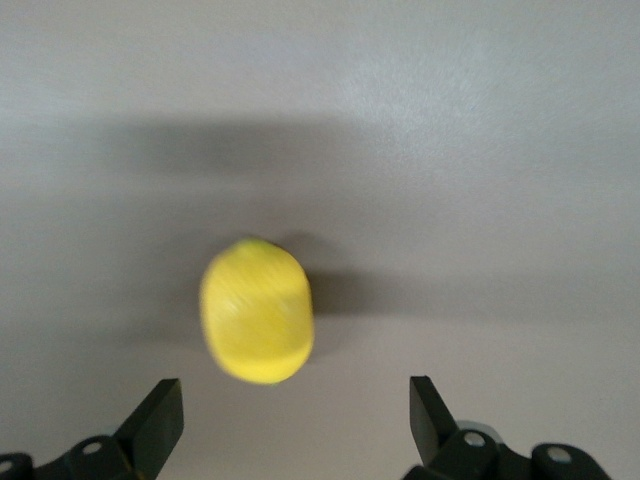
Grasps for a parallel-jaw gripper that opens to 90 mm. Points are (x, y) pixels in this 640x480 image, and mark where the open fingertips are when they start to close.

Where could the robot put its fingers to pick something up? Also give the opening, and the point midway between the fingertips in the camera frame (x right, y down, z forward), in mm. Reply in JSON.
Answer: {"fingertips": [[197, 306], [328, 305]], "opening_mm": 80, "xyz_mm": [-36, 39, 234]}

